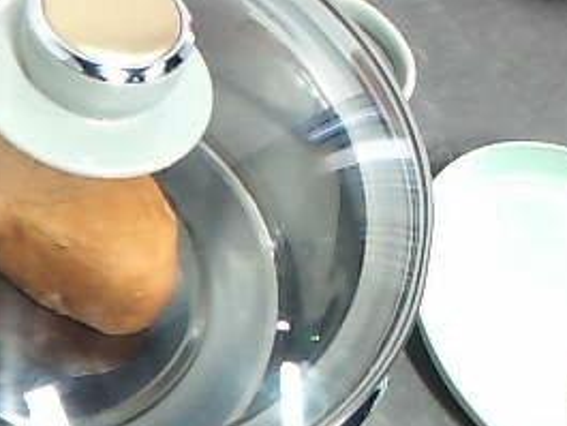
does the spot at (112,150) sit further than 5.5 inches away from the lens
1: Yes 2: No
=> 1
Estimate the distance between the camera and the knob at (97,52).
1: 18.3 inches 2: 10.2 inches 3: 59.1 inches 4: 32.9 inches
=> 2
What's the camera depth reading for the potato at (69,236)?
1: 23.2 inches 2: 13.2 inches 3: 4.3 inches 4: 7.6 inches
=> 2
Given the spot at (13,138) and the spot at (319,120), return the one closer to the camera.
1: the spot at (319,120) 2: the spot at (13,138)
=> 2
